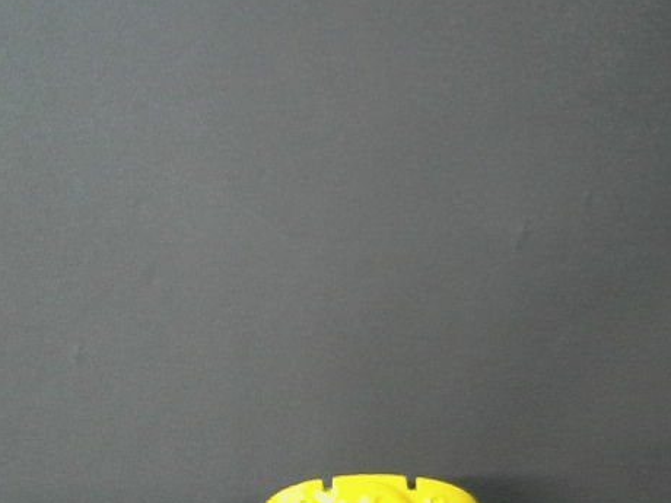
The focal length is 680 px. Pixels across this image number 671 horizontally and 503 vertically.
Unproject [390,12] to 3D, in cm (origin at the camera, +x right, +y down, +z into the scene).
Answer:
(1.5, -6.8, 19.0)

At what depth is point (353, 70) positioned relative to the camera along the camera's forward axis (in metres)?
0.19

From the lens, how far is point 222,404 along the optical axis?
18.7cm

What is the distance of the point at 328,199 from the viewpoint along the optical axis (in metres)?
0.19

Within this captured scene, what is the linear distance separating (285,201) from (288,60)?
0.04 m

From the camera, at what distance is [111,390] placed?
187 millimetres

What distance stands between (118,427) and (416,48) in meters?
0.13

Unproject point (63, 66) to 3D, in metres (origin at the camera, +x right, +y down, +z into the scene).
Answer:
(-0.077, -0.053, 0.190)

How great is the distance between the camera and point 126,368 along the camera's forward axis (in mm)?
187

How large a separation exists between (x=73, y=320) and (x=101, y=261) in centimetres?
1.8

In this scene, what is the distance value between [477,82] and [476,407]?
9.0 centimetres

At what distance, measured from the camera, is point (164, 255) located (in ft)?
0.62

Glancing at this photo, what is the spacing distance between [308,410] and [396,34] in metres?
0.11

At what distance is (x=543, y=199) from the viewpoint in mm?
188

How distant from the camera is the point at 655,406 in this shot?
186 mm

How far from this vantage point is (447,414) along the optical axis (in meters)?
0.19

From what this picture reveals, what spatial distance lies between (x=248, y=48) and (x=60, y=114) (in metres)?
0.06

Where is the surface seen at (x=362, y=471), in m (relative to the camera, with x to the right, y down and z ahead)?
(0.007, 0.059, 0.186)
